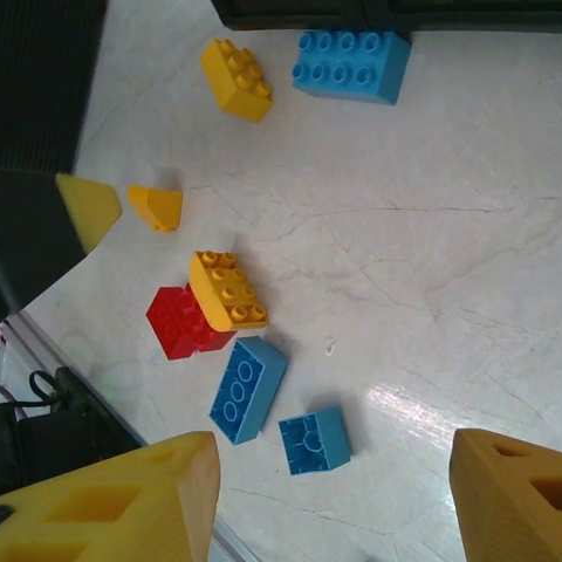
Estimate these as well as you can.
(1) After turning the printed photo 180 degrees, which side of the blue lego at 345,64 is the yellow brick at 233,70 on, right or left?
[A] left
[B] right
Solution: B
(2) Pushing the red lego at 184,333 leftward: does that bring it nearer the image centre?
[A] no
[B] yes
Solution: A
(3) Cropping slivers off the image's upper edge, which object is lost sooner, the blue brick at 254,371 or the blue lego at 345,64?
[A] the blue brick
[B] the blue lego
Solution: B
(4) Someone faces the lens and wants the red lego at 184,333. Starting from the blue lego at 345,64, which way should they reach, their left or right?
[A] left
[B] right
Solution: B
